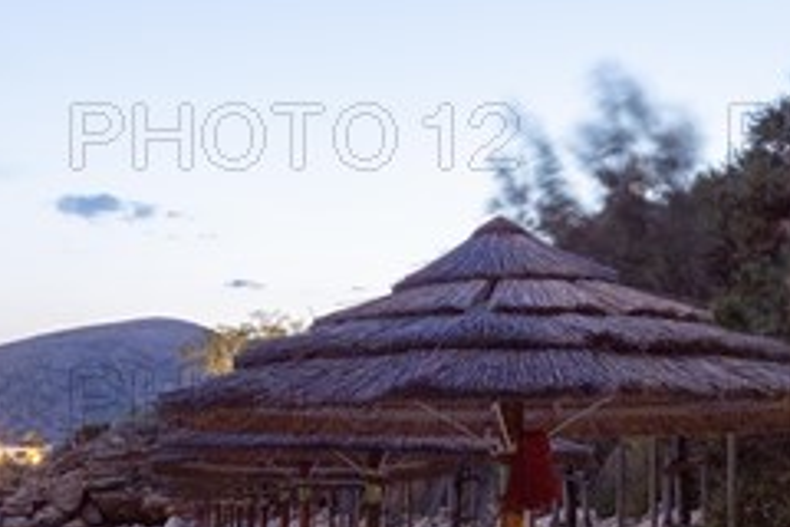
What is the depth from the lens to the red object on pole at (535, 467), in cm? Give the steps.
Opposite edges: (531, 429), (531, 513)
Real span parallel to the image plane ~ 27.0 cm
Apparent span = 513 - 429 = 84 px
Focal length ~ 1690 px
Distance from the camera = focal length * real span / apparent span = 1690 * 27.0 / 84 = 543.2 cm
